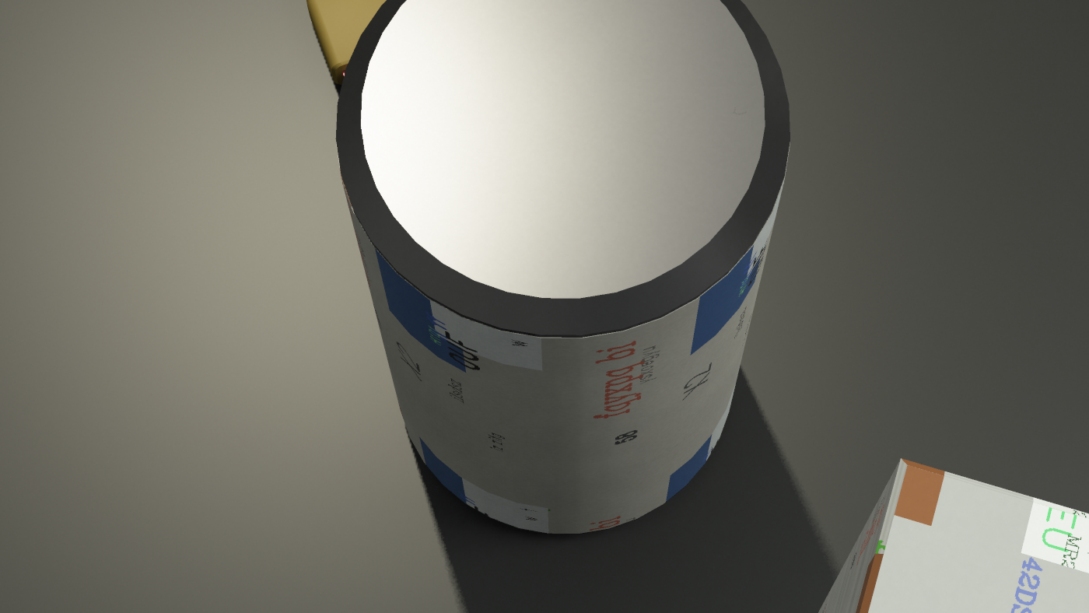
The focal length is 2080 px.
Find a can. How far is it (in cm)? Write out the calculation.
Pixel: (563, 238)
Edges: (364, 267), (763, 267)
Span in pixels = 763 - 364 = 399 px
Real span ≈ 6.0 cm
Distance = focal length * real span / span in pixels = 2080 * 6.0 / 399 = 31.3 cm
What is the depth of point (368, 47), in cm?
30.4
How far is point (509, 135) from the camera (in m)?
0.297
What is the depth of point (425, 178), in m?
0.295
